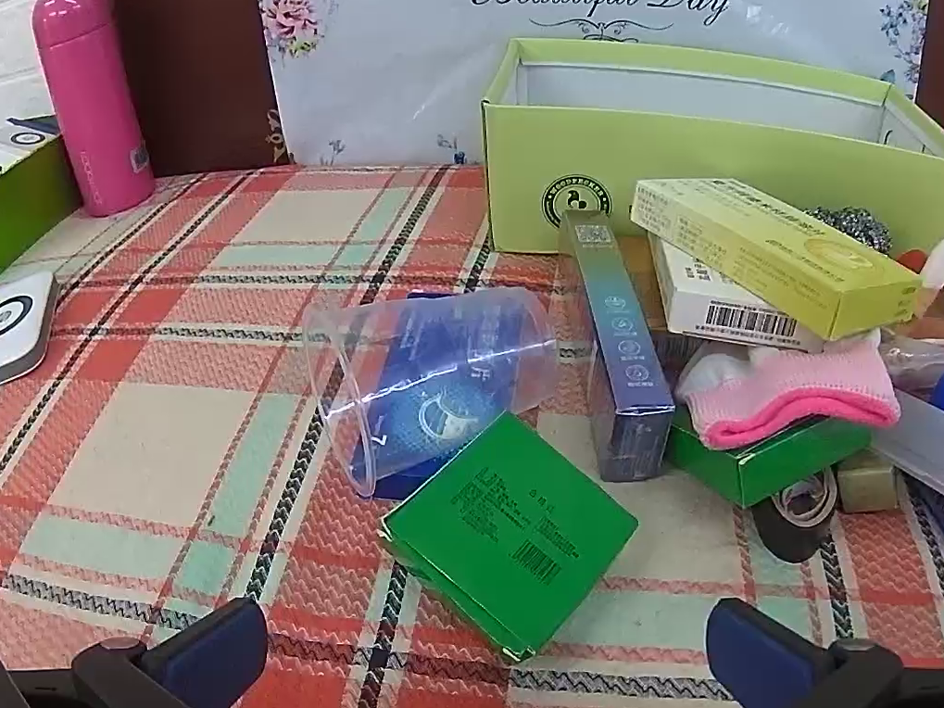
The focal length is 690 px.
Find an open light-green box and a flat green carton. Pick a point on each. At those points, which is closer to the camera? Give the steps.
Open light-green box: pixel (711, 138), depth ≈ 30.1 cm
Flat green carton: pixel (509, 528), depth ≈ 21.2 cm
Comparison: 21.2 < 30.1
Closer to the camera: flat green carton
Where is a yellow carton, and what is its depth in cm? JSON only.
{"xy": [764, 249], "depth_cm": 23.6}
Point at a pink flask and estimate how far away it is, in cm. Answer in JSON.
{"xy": [93, 96], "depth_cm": 40.8}
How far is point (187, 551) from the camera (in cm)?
23.7
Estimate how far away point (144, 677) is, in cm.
8.3
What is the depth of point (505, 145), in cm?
32.2
